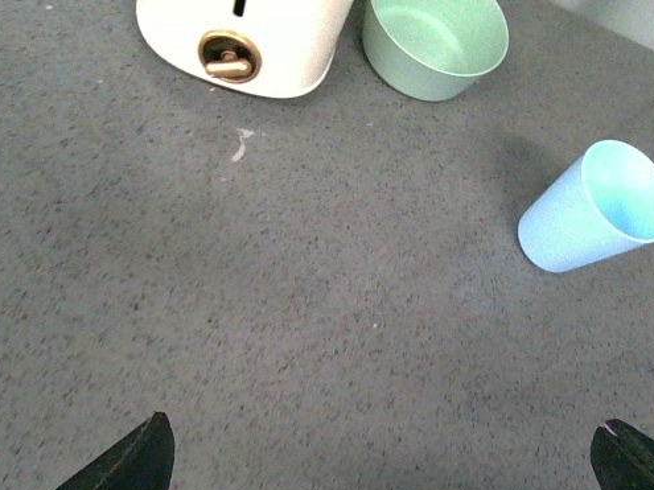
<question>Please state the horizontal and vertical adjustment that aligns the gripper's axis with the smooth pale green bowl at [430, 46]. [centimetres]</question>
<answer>You'd go 7.5 centimetres to the right and 5.1 centimetres up.</answer>
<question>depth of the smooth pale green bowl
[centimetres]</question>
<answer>About 44.2 centimetres from the camera.</answer>
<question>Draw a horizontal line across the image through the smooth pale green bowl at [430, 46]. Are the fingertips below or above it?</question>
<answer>The fingertips appear below the smooth pale green bowl at [430, 46] in the image.</answer>
